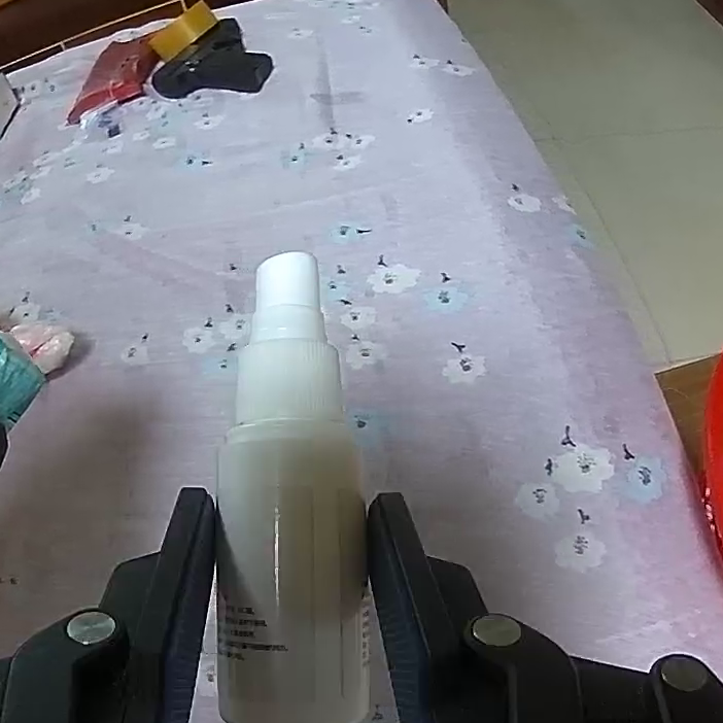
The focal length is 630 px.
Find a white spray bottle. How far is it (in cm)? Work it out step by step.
Location: (293, 508)
Endpoints: (215, 496), (363, 493)
Size in the image = √((363 − 215)² + (496 − 493)²) = 148 px
Physical size ≈ 2.7 cm
Depth = focal length × physical size / size in the image = 630 × 2.7 / 148 = 11.5 cm
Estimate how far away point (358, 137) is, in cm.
44.2
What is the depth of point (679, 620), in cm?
18.8
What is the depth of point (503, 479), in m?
0.250
